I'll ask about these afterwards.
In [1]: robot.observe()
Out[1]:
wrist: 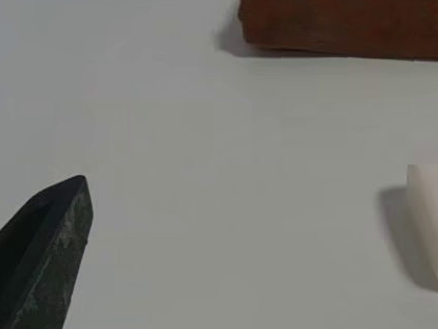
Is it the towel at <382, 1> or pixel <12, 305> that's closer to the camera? pixel <12, 305>
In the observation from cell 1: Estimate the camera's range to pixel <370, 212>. 11.4 in
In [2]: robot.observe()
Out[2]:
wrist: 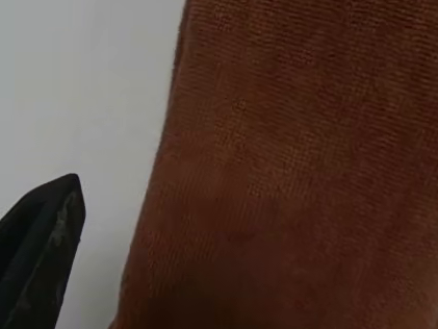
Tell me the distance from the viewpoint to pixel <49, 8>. 9.3 in
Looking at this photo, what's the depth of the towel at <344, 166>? 6.4 in
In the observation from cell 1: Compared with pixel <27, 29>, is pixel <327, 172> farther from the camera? no
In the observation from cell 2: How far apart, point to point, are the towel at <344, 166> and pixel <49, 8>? 4.9 in
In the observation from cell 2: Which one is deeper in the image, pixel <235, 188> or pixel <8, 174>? pixel <8, 174>
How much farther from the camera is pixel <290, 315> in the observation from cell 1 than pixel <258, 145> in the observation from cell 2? 3.1 in
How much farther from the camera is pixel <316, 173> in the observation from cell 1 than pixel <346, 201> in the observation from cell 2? 5.9 in
